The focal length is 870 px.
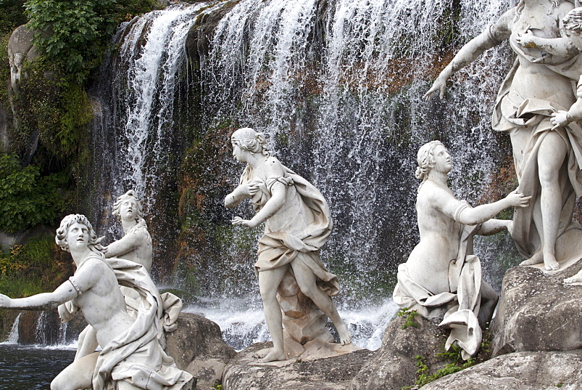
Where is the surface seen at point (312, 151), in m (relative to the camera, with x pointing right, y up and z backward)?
(0.38, 0.76, -15.12)

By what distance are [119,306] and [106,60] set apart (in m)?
13.0

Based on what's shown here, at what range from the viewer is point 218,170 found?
16436mm

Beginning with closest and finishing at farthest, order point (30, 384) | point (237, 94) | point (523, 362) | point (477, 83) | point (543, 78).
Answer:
point (523, 362) → point (543, 78) → point (30, 384) → point (477, 83) → point (237, 94)

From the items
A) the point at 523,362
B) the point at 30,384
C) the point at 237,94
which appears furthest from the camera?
the point at 237,94

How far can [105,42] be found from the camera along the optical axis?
18.4 metres

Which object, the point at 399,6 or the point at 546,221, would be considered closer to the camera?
the point at 546,221

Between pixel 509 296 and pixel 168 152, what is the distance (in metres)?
11.5

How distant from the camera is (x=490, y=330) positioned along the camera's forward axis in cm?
683

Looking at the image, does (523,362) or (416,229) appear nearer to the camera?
(523,362)

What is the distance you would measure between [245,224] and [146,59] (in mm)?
10703

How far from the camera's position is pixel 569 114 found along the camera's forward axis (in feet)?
21.2

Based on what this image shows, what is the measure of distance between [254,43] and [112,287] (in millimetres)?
11022

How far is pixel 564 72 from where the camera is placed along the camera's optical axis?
6.88 metres

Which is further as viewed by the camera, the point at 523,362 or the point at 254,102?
the point at 254,102

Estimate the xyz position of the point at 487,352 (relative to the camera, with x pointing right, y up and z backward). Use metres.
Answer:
(1.50, -1.20, -6.57)

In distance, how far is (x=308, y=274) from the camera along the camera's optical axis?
8078 millimetres

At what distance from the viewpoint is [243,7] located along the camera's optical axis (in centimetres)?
1713

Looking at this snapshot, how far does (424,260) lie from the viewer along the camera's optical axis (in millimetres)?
6978

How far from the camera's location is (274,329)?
808 cm

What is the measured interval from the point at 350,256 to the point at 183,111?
5.01m

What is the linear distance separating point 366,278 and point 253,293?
2.13m

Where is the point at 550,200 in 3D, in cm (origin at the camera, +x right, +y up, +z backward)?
(203, -4, -673)
